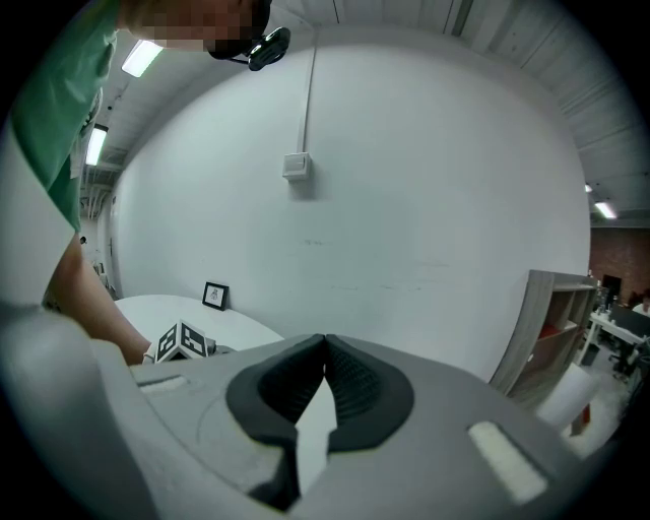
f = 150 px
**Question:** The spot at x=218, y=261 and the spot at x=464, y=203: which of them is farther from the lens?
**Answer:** the spot at x=218, y=261

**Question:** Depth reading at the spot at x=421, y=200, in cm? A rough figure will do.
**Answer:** around 45 cm

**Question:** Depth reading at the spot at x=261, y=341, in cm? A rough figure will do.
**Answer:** around 46 cm

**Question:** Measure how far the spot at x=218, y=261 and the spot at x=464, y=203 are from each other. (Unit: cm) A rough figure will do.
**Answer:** around 103 cm

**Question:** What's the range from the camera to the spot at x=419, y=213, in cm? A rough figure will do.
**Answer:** around 45 cm

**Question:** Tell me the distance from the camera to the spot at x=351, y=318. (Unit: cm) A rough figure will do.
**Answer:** around 53 cm

